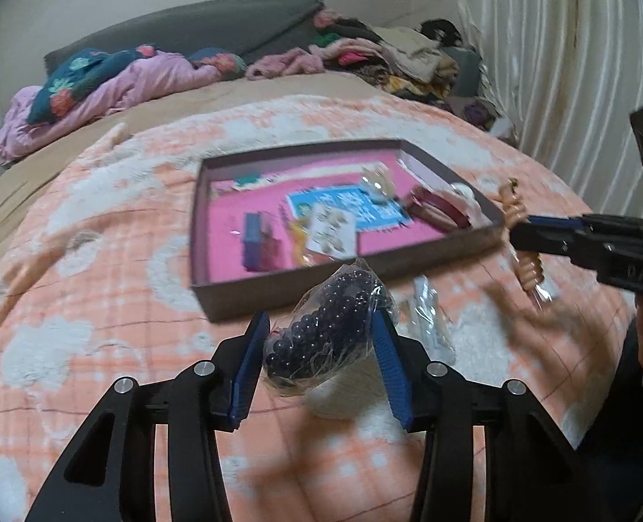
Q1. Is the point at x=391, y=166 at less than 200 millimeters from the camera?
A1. No.

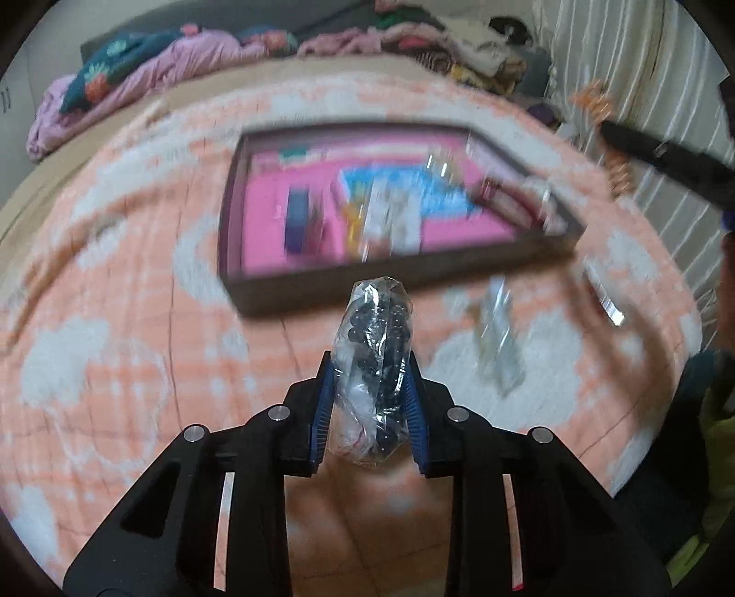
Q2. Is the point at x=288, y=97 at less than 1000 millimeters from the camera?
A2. Yes.

